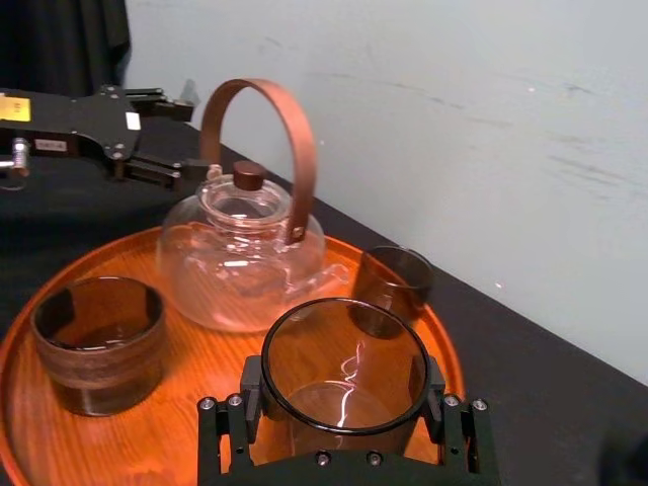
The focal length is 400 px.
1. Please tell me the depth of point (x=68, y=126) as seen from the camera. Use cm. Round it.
about 29 centimeters
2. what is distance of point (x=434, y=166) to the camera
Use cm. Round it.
about 47 centimeters
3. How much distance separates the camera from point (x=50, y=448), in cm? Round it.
about 22 centimeters
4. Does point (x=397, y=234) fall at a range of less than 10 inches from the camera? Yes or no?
no
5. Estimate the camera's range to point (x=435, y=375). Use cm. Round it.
about 17 centimeters
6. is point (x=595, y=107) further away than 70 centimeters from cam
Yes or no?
no
